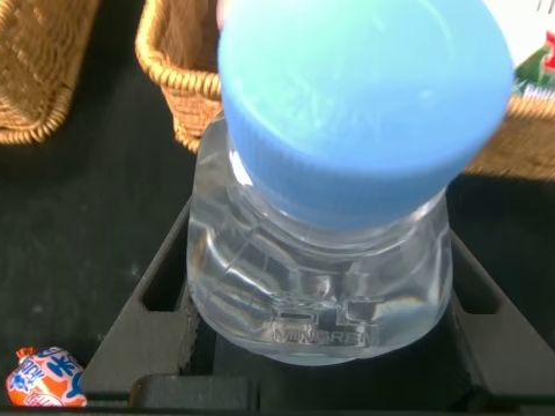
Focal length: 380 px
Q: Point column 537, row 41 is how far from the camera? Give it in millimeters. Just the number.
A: 196
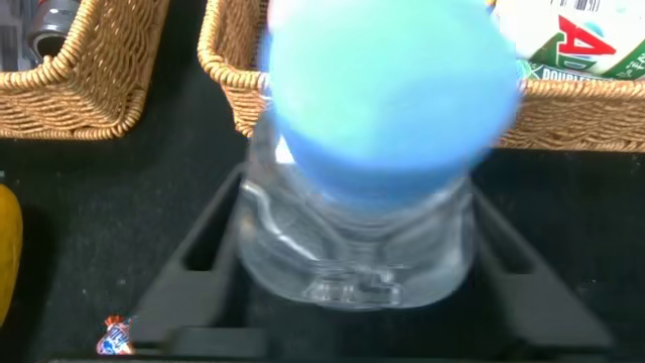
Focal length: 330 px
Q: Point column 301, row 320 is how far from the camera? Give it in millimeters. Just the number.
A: 184
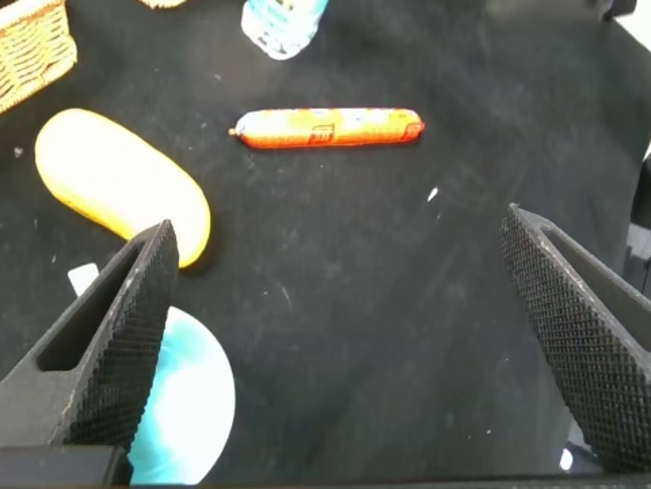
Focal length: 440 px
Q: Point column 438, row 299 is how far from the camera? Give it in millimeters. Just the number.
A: 349
